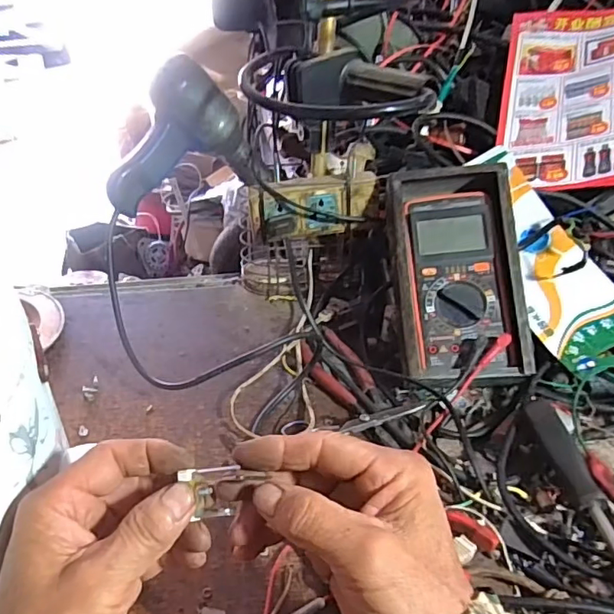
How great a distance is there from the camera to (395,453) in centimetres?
26.0

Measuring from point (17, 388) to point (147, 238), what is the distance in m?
2.078

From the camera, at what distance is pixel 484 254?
52.8 centimetres

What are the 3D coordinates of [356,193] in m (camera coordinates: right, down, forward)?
(0.048, -0.112, 0.563)

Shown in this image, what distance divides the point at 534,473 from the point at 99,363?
41.8 centimetres

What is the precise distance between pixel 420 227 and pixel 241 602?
14.64 inches

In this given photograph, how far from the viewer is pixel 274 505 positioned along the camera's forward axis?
0.246 metres

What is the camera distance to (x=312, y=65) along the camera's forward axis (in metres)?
0.532

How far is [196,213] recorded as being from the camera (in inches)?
78.85

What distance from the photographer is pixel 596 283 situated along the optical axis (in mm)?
548

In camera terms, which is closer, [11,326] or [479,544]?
[11,326]

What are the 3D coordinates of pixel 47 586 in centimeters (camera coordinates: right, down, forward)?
(-11.1, 12.0, 20.5)

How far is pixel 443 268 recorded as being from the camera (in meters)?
0.525

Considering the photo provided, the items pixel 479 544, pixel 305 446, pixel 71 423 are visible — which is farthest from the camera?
pixel 71 423

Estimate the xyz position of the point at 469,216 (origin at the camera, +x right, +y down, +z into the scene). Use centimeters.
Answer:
(15.2, -8.4, 54.1)

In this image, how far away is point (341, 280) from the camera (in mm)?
643

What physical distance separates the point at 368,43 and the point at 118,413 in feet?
1.952

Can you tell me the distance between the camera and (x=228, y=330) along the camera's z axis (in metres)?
0.592

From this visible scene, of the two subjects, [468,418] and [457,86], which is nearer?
[468,418]

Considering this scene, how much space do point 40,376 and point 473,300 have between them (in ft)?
1.255

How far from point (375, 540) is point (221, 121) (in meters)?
0.435

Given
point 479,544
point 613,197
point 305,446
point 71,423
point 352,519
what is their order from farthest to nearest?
point 613,197 → point 71,423 → point 479,544 → point 305,446 → point 352,519

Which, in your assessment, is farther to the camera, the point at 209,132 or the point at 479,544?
the point at 209,132
